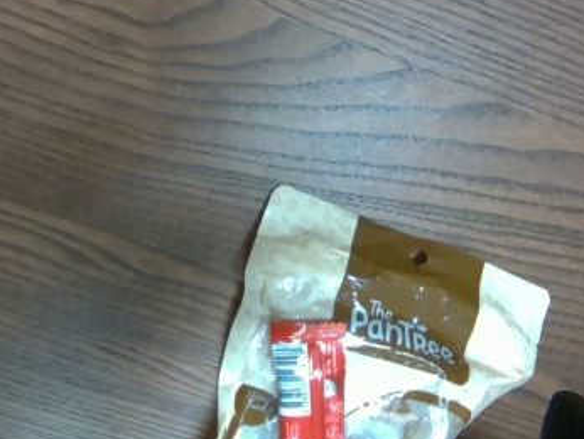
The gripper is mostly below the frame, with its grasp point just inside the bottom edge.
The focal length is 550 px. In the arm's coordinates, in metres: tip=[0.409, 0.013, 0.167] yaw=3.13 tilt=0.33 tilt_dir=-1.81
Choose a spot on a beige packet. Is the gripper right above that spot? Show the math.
Beige packet: at (441, 313)
Spot straight below the gripper: (214, 247)
Offset right in the picture ≈ 0.106 m
Offset up in the picture ≈ -0.028 m
Picture right, in the arm's axes = (cos(yaw), sin(yaw)) = (cos(3.13), sin(3.13)) = (-1.000, 0.012)
Picture up, in the arm's axes = (-sin(yaw), cos(yaw)) = (-0.012, -1.000)
Move = offset right · picture right + offset up · picture up = 0.106 · (-1.000, 0.012) + (-0.028) · (-0.012, -1.000) = (-0.106, 0.029) m
New position = tip + move = (0.409, 0.013) + (-0.106, 0.029) = (0.303, 0.042) m
Length of the move = √((-0.106)² + 0.029²) = 0.110 m
Lined up (within 0.02 m)? 0.110 ≥ 0.02, so no
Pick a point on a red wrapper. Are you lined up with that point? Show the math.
Red wrapper: at (306, 341)
Spot straight below the gripper: (214, 247)
Offset right in the picture ≈ 0.040 m
Offset up in the picture ≈ -0.037 m
Picture right, in the arm's axes = (cos(yaw), sin(yaw)) = (cos(3.13), sin(3.13)) = (-1.000, 0.012)
Picture up, in the arm's axes = (-sin(yaw), cos(yaw)) = (-0.012, -1.000)
Move = offset right · picture right + offset up · picture up = 0.040 · (-1.000, 0.012) + (-0.037) · (-0.012, -1.000) = (-0.040, 0.037) m
New position = tip + move = (0.409, 0.013) + (-0.040, 0.037) = (0.369, 0.050) m
Length of the move = √((-0.040)² + 0.037²) = 0.054 m
Lined up (within 0.02 m)? 0.054 ≥ 0.02, so no
